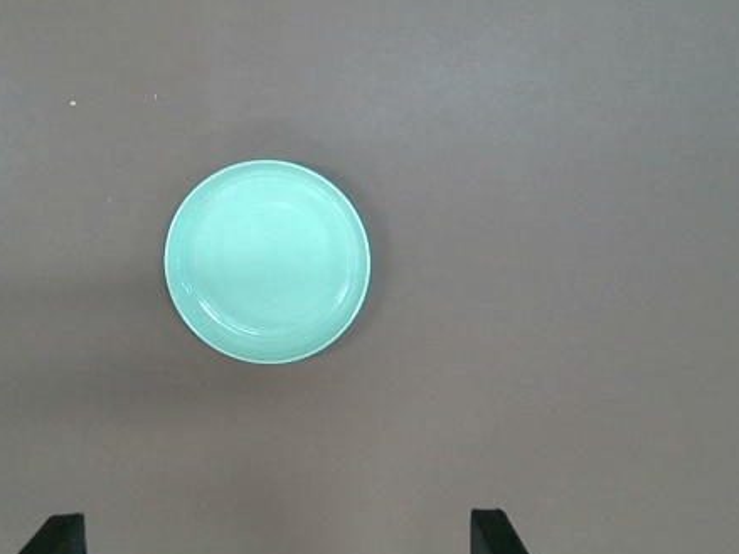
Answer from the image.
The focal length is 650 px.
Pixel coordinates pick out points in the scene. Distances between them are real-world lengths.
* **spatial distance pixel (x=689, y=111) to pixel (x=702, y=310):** 0.19m
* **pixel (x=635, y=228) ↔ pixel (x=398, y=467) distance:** 0.34m
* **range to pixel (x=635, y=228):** 0.65m
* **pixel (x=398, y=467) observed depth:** 0.69m
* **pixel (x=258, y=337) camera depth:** 0.65m
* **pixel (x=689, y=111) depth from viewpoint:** 0.63m
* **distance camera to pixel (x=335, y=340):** 0.66m
